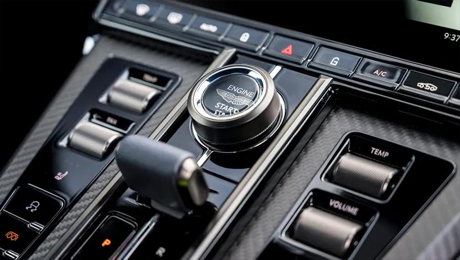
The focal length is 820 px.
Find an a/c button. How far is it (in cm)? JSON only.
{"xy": [380, 72], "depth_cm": 47.5}
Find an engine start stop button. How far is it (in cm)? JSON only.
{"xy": [230, 95], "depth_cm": 46.0}
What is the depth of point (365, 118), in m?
0.47
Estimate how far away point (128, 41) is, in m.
0.56
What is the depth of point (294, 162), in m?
0.46
